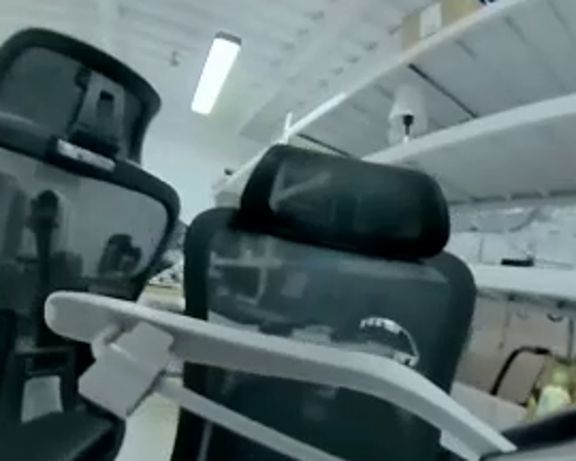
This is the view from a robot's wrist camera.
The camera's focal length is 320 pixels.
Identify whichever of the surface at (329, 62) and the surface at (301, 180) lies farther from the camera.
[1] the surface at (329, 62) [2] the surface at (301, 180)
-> [1]
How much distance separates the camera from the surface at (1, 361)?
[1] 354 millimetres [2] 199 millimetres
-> [1]
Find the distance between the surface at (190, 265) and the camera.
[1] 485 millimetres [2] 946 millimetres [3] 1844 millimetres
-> [1]
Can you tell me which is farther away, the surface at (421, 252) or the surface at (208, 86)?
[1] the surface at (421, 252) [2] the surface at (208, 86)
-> [2]
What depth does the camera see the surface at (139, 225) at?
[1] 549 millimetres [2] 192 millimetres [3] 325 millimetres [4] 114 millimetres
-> [1]
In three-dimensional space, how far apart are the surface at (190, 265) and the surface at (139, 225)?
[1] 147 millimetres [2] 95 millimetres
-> [1]
